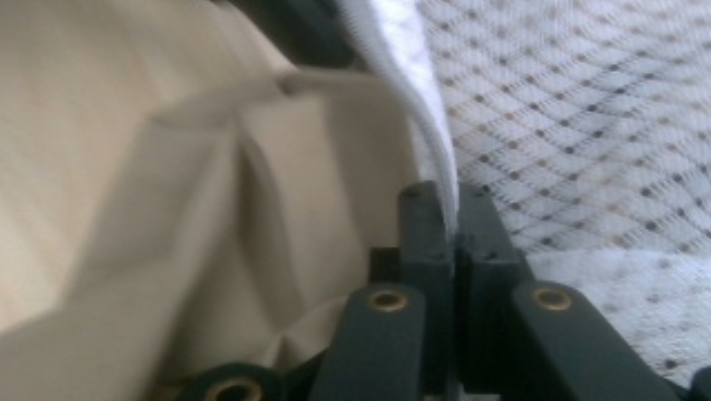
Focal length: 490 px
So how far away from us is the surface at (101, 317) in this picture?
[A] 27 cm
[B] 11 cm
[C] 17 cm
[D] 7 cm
[C] 17 cm
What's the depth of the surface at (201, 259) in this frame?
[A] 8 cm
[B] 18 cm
[B] 18 cm
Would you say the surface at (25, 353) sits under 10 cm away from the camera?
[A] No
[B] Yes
[A] No
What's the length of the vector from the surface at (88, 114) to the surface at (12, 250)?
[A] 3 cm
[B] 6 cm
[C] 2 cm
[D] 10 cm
[B] 6 cm
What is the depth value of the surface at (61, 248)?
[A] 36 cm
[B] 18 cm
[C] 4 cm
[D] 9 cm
[B] 18 cm
